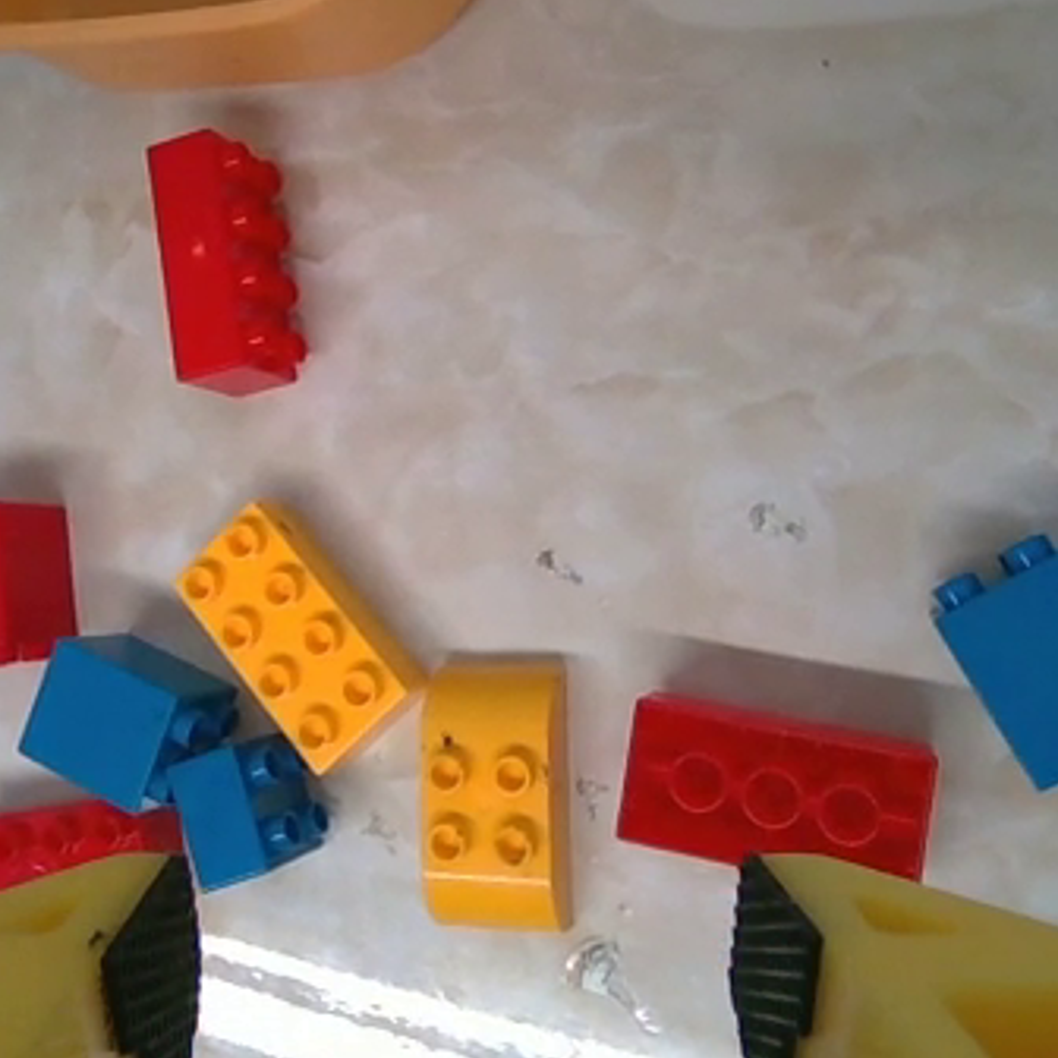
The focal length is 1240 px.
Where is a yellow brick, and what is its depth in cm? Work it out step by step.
Position in the image: (294, 631)
Endpoints: (215, 538), (376, 732)
Apparent span = sqrt((376 - 215)**2 + (732 - 538)**2) = 252 px
Actual span ~ 6.3 cm
Depth = focal length * actual span / apparent span = 1240 * 6.3 / 252 = 31.0 cm
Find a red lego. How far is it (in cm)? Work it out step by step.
Position in the image: (728, 782)
Endpoints: (627, 765), (930, 823)
Apparent span = sqrt((930 - 627)**2 + (823 - 765)**2) = 309 px
Actual span ~ 6.4 cm
Depth = focal length * actual span / apparent span = 1240 * 6.4 / 309 = 25.7 cm
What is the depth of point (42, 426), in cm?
36.1
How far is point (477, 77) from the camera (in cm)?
32.8
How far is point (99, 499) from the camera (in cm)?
35.2
